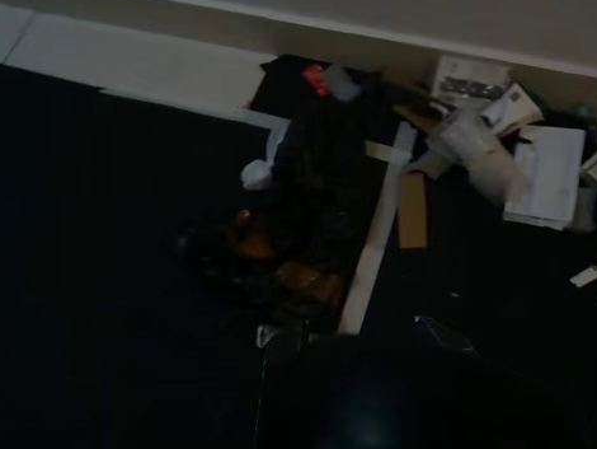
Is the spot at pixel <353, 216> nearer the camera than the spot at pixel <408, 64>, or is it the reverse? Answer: The spot at pixel <353, 216>
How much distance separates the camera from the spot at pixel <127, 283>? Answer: 28.2 inches
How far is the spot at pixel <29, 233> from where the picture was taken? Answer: 30.3 inches
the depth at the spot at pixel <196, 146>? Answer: 31.5 inches
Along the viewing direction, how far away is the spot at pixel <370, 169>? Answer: 28.5 inches
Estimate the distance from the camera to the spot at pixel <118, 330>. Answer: 27.1 inches
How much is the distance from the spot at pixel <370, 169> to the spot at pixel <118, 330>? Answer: 15.9 inches
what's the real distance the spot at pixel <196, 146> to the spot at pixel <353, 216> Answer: 11.1 inches
